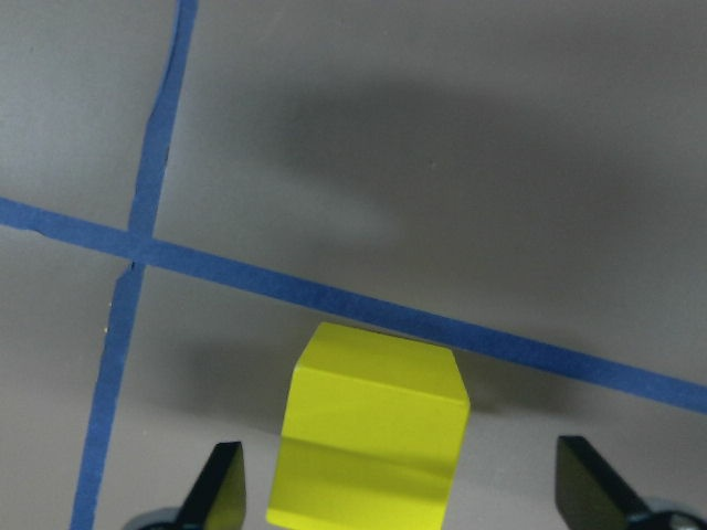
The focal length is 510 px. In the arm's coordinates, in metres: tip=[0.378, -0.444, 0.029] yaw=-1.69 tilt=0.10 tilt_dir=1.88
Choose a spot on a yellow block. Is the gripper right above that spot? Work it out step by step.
Yellow block: pixel (370, 436)
Going straight down, the gripper lands at: (396, 450)
Offset right in the picture ≈ -0.007 m
Offset up in the picture ≈ 0.015 m
Picture right, in the arm's axes = (cos(yaw), sin(yaw)) = (cos(-1.69), sin(-1.69)) = (-0.119, -0.993)
Picture up, in the arm's axes = (-sin(yaw), cos(yaw)) = (0.993, -0.119)
Move = offset right * picture right + offset up * picture up = -0.007 * (-0.119, -0.993) + 0.015 * (0.993, -0.119) = (0.016, 0.005) m
Target = tip + move = (0.378, -0.444) + (0.016, 0.005) = (0.394, -0.439) m
Length of the move = sqrt(0.016^2 + 0.005^2) = 0.017 m
Lined up (within 0.02 m)? 0.017 < 0.02, so yes
